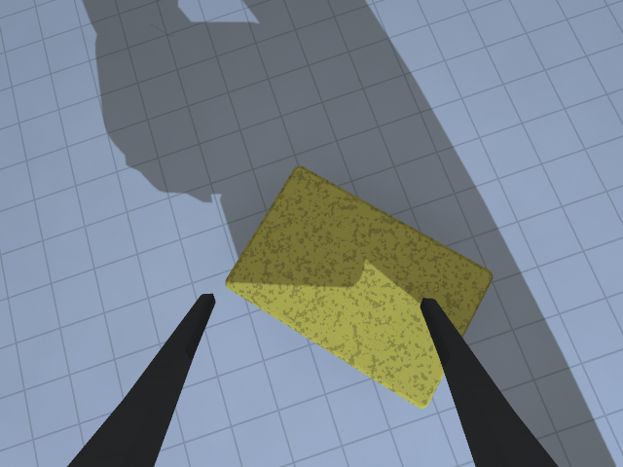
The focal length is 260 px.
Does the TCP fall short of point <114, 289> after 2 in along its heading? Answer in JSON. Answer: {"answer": false}
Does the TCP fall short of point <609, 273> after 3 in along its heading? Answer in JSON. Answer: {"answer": false}
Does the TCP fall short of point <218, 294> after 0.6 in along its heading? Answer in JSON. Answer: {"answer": true}
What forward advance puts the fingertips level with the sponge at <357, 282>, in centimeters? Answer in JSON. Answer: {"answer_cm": 0.7}
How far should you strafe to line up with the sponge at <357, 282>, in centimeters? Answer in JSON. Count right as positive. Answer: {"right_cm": 1.8}
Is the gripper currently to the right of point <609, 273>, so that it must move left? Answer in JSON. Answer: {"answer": false}
